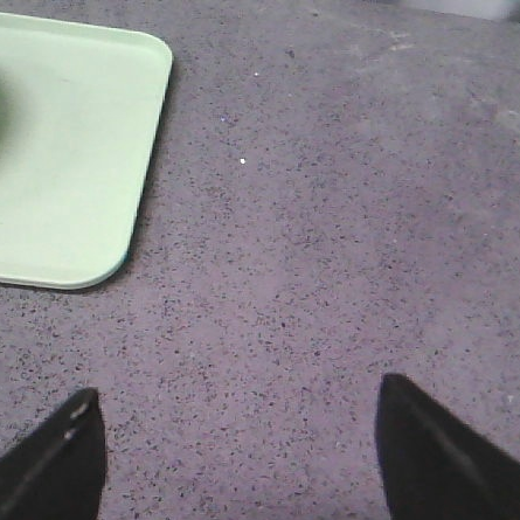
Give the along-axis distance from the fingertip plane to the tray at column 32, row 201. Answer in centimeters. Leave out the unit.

28

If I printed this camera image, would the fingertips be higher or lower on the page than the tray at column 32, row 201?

Lower.

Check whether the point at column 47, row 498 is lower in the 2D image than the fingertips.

Yes.

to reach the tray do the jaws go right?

No.

